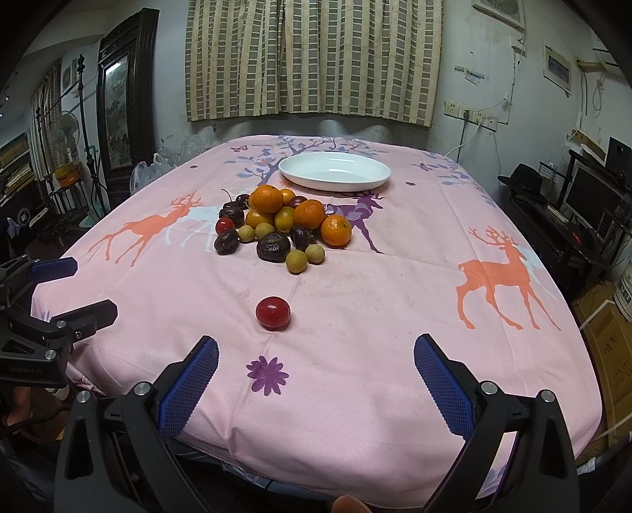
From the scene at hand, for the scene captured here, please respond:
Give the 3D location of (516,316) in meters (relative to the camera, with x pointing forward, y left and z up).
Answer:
(0.223, -0.247, -0.059)

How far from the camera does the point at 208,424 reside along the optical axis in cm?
13.8

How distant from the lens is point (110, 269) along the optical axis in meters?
0.279

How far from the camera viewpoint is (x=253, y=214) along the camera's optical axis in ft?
1.111

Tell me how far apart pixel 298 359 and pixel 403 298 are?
5.27 inches

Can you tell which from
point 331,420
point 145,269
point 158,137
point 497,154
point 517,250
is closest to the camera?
point 331,420

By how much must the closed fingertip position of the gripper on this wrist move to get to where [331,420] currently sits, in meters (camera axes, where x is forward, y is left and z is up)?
(0.018, -0.009, -0.070)

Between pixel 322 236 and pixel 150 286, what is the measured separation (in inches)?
9.35

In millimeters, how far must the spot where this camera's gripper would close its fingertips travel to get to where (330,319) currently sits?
104

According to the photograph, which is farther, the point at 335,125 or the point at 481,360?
the point at 335,125

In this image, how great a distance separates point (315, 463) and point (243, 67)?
1.447 meters

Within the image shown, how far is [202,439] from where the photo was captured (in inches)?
5.28

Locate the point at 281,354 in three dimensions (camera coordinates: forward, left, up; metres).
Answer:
(0.192, 0.030, -0.072)

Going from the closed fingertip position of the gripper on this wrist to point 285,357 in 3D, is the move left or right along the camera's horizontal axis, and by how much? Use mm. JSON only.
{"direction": "left", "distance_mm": 28}

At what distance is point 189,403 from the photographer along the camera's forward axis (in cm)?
7.3

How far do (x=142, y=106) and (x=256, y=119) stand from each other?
2.896 ft

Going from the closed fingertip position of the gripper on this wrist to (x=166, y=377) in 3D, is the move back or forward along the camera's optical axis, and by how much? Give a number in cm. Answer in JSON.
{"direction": "back", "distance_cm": 5.9}

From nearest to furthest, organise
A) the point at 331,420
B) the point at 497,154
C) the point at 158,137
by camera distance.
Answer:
the point at 331,420 < the point at 497,154 < the point at 158,137

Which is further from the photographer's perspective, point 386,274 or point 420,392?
point 386,274

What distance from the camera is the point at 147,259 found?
29.8cm

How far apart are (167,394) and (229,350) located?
13.6 cm

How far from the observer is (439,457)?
0.118 meters

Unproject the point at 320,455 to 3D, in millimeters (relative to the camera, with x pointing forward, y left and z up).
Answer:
(127, -2, -125)

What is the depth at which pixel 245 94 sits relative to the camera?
984 mm

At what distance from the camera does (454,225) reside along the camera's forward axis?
38.1 centimetres

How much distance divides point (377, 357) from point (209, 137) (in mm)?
1629

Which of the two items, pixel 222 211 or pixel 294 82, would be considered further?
pixel 294 82
